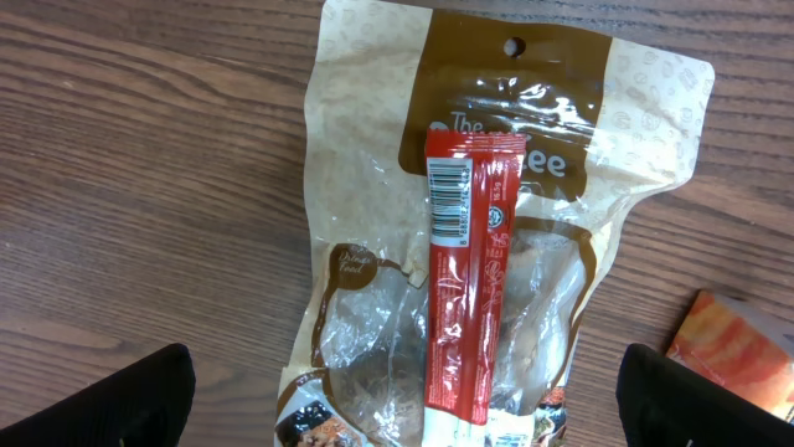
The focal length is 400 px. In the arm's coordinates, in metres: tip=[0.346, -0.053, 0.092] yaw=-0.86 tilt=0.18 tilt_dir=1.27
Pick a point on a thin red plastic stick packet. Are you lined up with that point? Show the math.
Thin red plastic stick packet: pixel (475, 160)
Spot straight below the gripper: (413, 255)
Gap right in the image ≈ 0.021 m
Gap up in the image ≈ 0.040 m
Image right, in the arm's axes = (cos(yaw), sin(yaw)) = (cos(-0.86), sin(-0.86)) = (0.652, -0.758)
Image up, in the arm's axes = (-sin(yaw), cos(yaw)) = (0.758, 0.652)
Move = gap right · image right + gap up · image up = 0.021 · (0.652, -0.758) + 0.040 · (0.758, 0.652) = (0.044, 0.010) m
Target = tip + move = (0.346, -0.053) + (0.044, 0.010) = (0.390, -0.043) m
Distance to move = √(0.044² + 0.010²) = 0.045 m
Lined up (within 0.02 m)? 0.045 ≥ 0.02, so no
